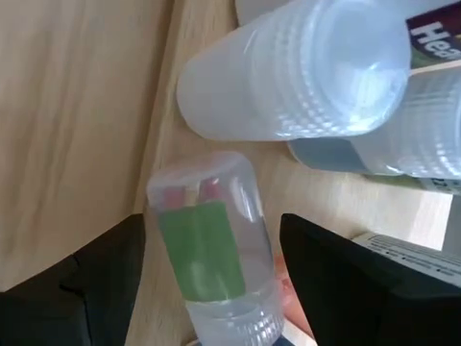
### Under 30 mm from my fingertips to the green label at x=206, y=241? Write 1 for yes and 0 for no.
1

